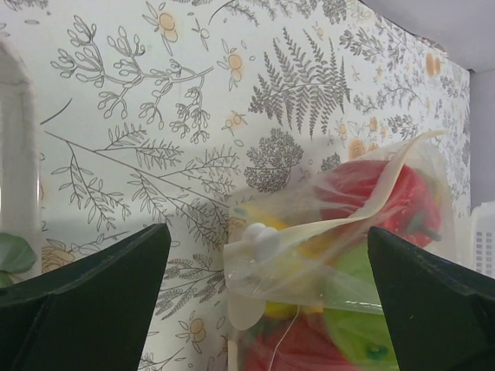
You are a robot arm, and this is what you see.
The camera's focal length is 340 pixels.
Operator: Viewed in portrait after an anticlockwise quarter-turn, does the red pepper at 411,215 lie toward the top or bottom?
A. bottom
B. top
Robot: B.
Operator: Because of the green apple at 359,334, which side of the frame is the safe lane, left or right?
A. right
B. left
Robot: B.
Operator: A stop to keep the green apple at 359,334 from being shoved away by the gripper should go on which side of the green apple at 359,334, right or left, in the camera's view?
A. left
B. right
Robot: B.
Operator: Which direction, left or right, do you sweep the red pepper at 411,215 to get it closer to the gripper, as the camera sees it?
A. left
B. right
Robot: A.
